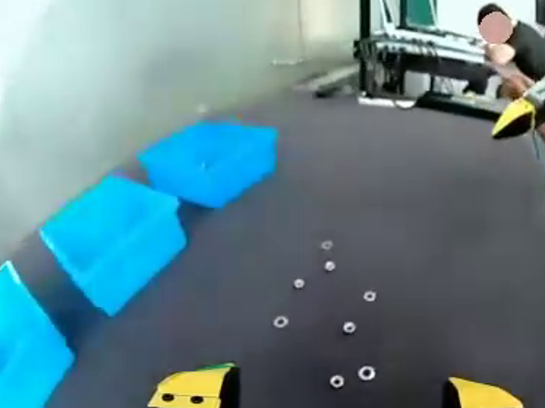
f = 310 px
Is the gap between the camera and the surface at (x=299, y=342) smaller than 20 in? yes
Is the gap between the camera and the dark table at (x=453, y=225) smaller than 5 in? no
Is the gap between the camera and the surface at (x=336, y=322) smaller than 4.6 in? no
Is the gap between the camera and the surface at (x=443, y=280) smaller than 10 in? yes
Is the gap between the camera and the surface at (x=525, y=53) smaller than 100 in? yes
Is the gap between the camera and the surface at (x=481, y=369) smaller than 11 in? yes
